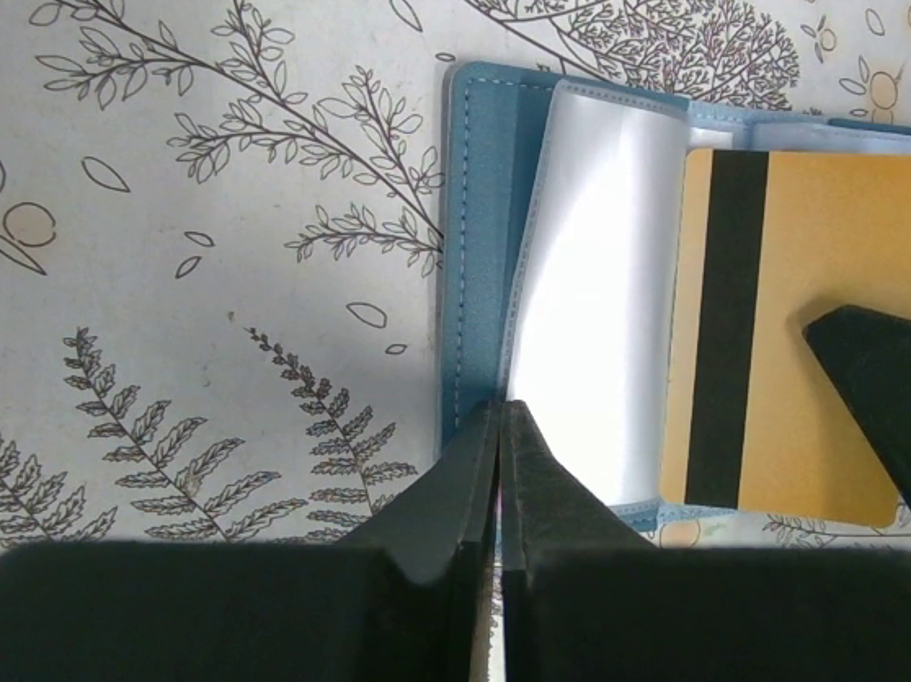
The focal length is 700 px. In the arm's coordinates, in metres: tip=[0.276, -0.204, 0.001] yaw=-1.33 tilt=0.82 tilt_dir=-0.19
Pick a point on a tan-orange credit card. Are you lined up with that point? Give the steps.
Tan-orange credit card: at (804, 222)
Where the gripper would land if it went straight down: (491, 409)
Gap right in the image ≈ 0.069 m
Gap up in the image ≈ 0.041 m
Image right, in the arm's axes = (cos(yaw), sin(yaw)) = (cos(-1.33), sin(-1.33)) = (0.238, -0.971)
Image up, in the arm's axes = (-sin(yaw), cos(yaw)) = (0.971, 0.238)
Move = gap right * image right + gap up * image up = 0.069 * (0.238, -0.971) + 0.041 * (0.971, 0.238) = (0.056, -0.057) m
New position = tip + move = (0.276, -0.204) + (0.056, -0.057) = (0.332, -0.261) m
Distance to move = sqrt(0.056^2 + (-0.057)^2) = 0.080 m
Lined up (within 0.02 m)? 0.080 >= 0.02, so no
